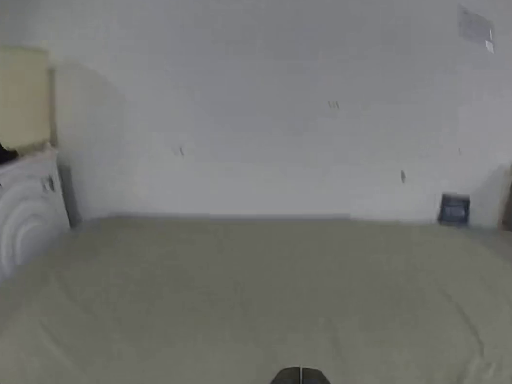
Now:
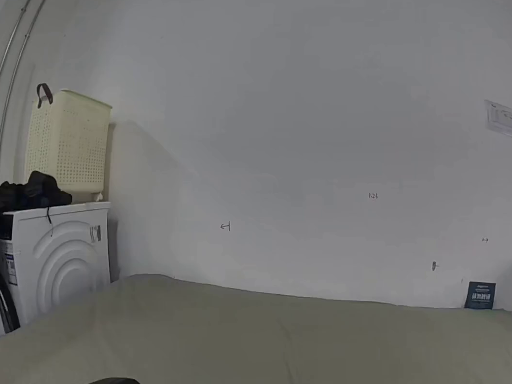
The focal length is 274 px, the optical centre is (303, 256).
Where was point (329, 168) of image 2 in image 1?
[284, 77]
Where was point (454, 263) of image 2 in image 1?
[425, 175]
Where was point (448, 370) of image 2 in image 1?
[418, 284]
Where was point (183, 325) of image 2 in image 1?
[138, 258]
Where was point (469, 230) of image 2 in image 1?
[441, 141]
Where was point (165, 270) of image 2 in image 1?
[123, 207]
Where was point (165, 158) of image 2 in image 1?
[110, 92]
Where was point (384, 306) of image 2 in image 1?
[352, 219]
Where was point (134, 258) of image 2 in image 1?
[91, 199]
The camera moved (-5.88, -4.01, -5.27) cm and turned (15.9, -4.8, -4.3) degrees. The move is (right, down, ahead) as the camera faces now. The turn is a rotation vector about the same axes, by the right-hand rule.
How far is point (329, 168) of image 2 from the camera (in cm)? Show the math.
Same point in image 1: (284, 77)
Lens distortion: too large to triangulate
Depth ≈ 114.2 cm
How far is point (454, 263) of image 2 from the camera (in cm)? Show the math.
Same point in image 1: (425, 175)
Lens distortion: too large to triangulate
Depth ≈ 118.9 cm
